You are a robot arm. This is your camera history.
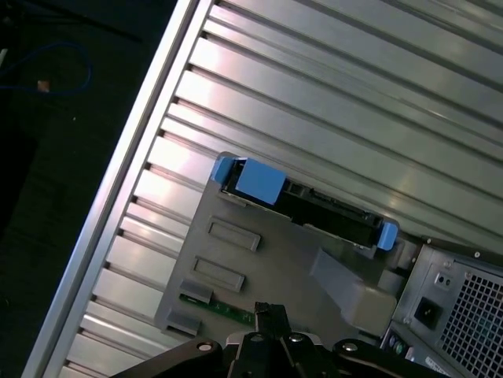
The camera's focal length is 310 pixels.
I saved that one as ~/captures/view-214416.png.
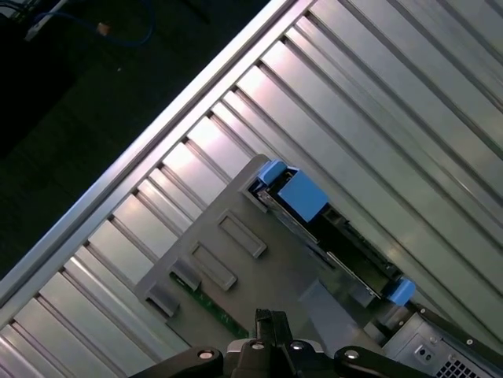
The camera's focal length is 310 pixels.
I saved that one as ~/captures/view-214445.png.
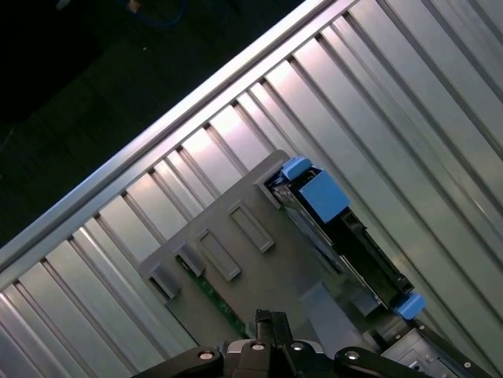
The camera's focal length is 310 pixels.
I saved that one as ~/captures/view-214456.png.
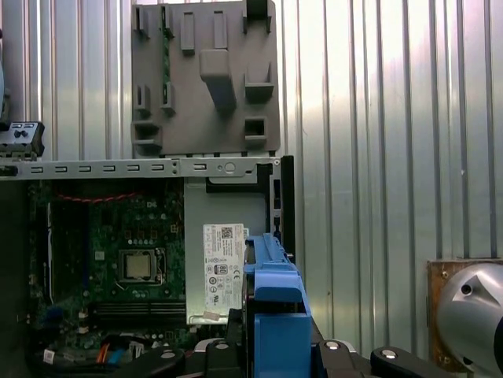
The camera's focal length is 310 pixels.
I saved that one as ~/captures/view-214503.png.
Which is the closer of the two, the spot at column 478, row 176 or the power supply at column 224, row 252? power supply at column 224, row 252
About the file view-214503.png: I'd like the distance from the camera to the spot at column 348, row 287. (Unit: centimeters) 44.5
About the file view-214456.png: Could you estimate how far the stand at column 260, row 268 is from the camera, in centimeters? 33.4
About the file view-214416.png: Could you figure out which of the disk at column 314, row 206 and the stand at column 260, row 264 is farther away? stand
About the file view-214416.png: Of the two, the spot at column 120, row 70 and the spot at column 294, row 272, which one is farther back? spot at column 120, row 70
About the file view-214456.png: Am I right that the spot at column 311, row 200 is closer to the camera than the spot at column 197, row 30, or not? yes
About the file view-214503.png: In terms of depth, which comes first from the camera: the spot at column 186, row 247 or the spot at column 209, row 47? spot at column 186, row 247
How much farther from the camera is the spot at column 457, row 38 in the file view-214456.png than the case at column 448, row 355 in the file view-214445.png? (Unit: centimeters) 5.2
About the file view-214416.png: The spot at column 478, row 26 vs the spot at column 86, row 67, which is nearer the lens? spot at column 478, row 26
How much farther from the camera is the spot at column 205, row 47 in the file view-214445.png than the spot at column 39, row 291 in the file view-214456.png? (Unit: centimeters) 78.0
